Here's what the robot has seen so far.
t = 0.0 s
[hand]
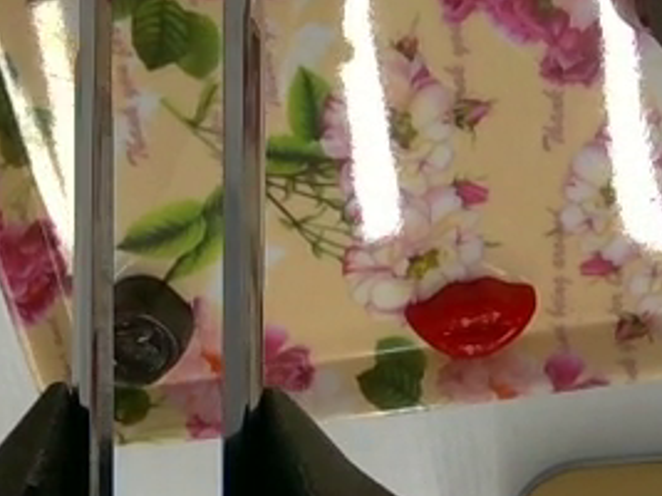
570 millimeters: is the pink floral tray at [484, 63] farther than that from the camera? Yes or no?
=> no
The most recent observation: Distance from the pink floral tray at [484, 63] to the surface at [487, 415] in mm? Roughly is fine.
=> 104 millimeters
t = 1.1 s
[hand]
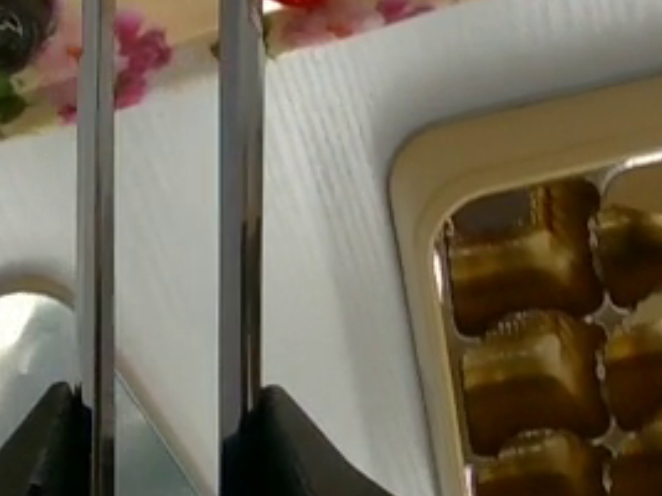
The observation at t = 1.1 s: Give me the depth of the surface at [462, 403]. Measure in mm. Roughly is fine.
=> 292 millimeters
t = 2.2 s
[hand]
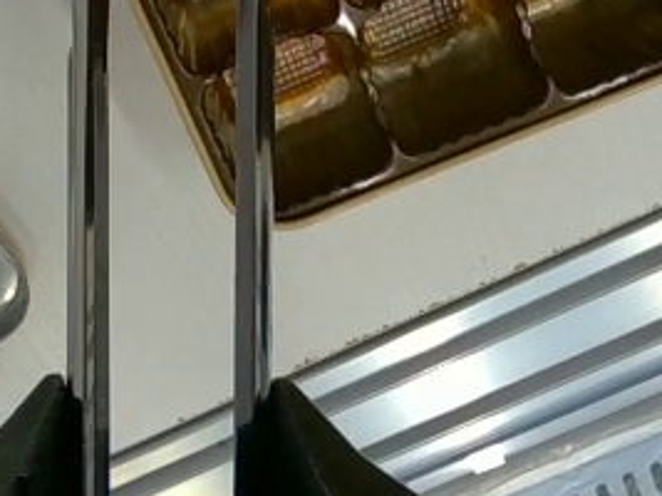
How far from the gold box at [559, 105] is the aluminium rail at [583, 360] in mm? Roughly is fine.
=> 136 millimeters
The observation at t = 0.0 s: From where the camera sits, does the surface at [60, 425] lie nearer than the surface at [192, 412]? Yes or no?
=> yes
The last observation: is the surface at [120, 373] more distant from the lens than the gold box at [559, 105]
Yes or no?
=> yes
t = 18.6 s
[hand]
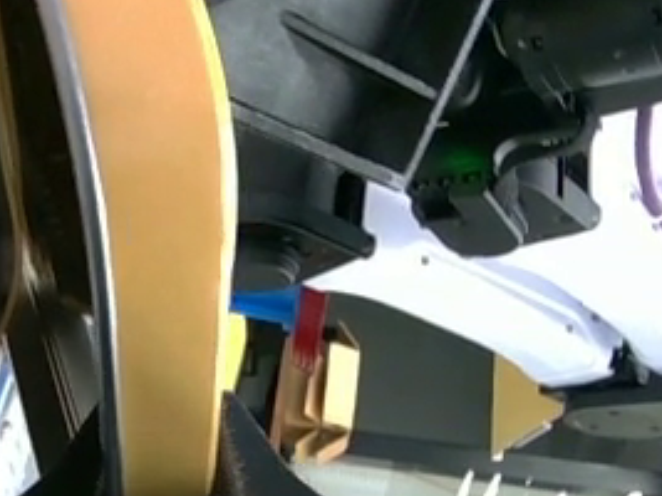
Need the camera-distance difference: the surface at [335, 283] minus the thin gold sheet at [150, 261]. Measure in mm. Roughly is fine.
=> 399 millimeters
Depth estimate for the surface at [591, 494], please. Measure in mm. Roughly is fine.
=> 5124 millimeters
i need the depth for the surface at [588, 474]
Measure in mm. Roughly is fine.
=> 5132 millimeters
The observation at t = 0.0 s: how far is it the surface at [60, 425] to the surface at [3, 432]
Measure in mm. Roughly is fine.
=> 179 millimeters
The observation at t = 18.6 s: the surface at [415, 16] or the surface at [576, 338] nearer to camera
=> the surface at [415, 16]
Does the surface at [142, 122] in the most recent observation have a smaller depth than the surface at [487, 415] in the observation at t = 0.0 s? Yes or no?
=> yes
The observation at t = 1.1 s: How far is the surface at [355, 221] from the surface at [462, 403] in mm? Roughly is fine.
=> 71 millimeters
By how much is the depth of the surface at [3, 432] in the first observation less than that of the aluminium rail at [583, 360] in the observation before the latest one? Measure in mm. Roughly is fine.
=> 91 millimeters
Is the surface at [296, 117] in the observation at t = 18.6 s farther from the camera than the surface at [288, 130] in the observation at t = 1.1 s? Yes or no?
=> no
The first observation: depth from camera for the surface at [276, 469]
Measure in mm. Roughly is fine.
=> 111 millimeters
